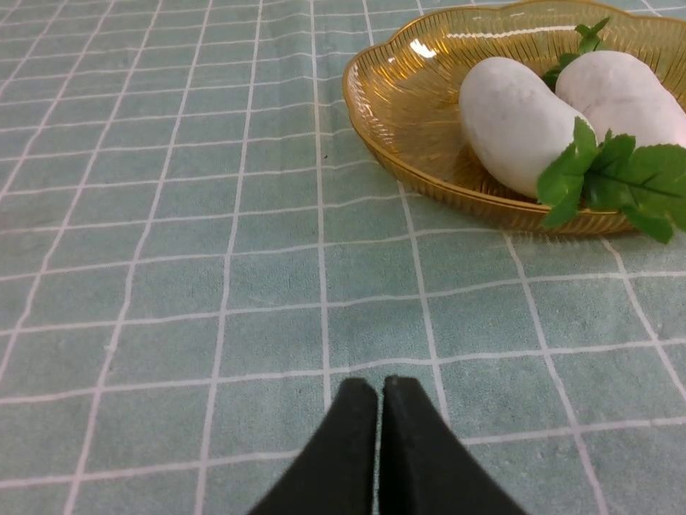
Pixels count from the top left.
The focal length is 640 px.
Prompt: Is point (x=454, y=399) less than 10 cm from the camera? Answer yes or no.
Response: no

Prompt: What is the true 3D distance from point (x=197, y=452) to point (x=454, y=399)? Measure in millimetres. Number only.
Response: 102

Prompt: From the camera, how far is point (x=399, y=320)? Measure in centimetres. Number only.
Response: 29.0

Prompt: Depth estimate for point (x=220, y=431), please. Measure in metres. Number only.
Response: 0.253

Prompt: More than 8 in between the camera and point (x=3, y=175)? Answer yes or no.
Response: yes

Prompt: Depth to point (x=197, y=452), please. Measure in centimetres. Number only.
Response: 24.7

